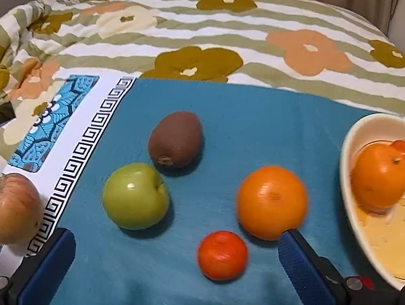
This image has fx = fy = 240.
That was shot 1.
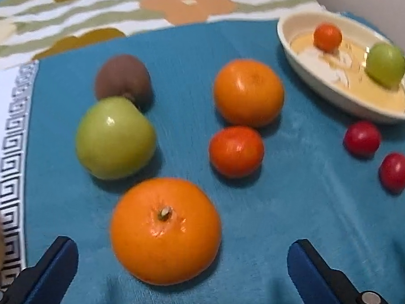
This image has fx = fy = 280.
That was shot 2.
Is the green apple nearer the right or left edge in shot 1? Left.
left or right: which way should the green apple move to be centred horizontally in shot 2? Right.
